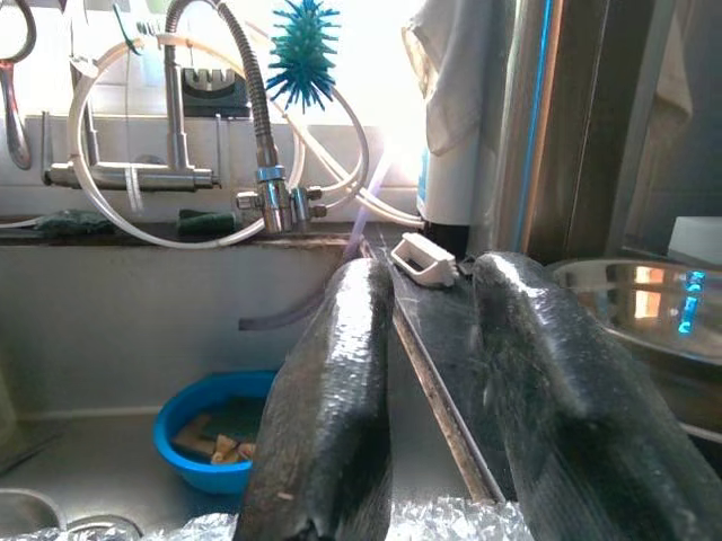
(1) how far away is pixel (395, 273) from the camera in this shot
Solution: 390 millimetres
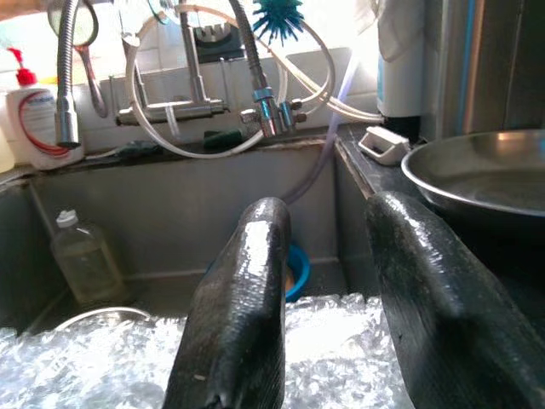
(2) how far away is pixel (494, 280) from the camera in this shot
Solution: 61 millimetres
